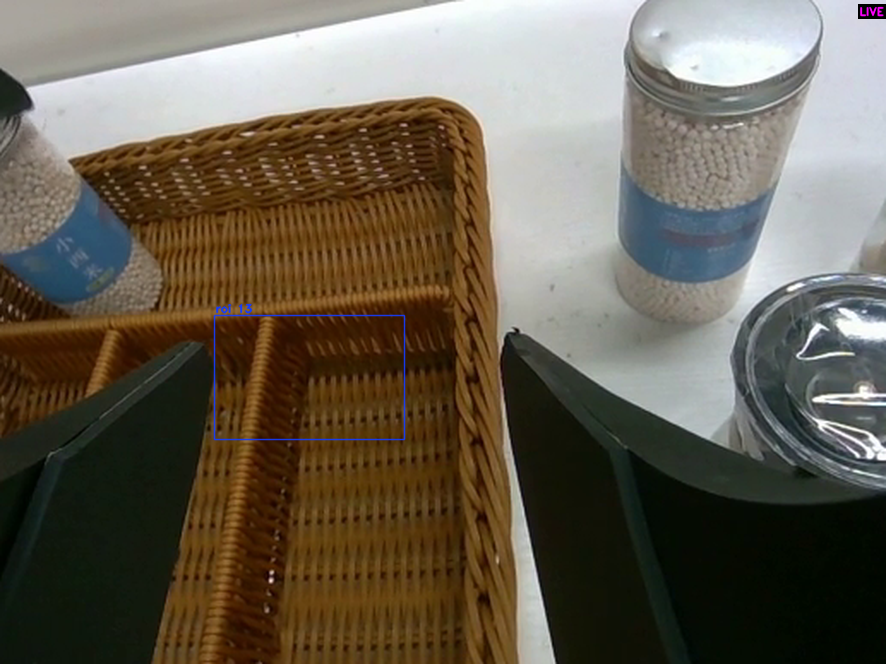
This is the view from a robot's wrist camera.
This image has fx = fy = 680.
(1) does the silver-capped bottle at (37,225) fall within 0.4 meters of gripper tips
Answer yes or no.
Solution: yes
